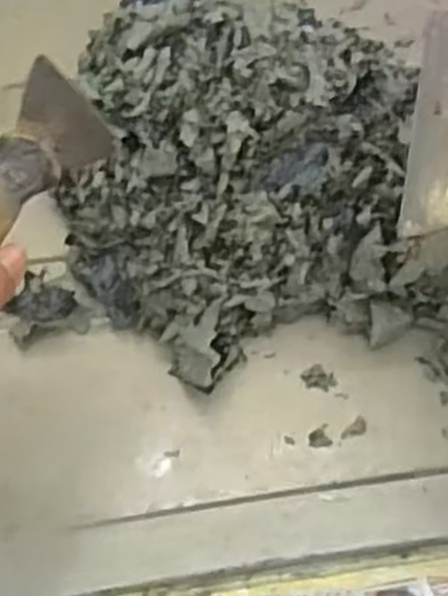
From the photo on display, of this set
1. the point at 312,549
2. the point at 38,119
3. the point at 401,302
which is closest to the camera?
the point at 38,119

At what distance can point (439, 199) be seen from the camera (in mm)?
458

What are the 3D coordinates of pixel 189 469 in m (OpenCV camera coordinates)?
(-0.019, 0.097, 0.519)

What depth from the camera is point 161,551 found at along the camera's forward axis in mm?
503

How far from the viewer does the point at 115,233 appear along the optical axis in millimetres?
573

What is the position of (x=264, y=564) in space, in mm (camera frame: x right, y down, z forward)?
(22, 145, 498)

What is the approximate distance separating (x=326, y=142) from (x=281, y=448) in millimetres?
191

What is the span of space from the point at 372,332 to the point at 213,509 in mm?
141

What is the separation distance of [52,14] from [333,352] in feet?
1.169

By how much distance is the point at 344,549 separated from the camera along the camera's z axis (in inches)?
19.68

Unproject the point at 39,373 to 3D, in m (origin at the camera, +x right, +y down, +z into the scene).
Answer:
(-0.112, 0.045, 0.550)

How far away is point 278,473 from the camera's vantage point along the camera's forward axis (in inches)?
20.27

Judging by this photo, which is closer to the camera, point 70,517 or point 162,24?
point 70,517

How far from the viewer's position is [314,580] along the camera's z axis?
0.502 m

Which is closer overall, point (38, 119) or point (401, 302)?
point (38, 119)

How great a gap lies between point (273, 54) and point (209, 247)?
13.5 centimetres

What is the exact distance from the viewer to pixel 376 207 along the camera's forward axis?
0.549 metres

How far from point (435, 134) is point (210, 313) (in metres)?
0.165

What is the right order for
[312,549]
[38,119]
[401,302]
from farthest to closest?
[401,302]
[312,549]
[38,119]

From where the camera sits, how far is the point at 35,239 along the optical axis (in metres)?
0.566

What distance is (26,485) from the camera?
1.718 feet

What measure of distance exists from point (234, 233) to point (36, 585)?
0.224 m

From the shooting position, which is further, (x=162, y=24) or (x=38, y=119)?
(x=162, y=24)
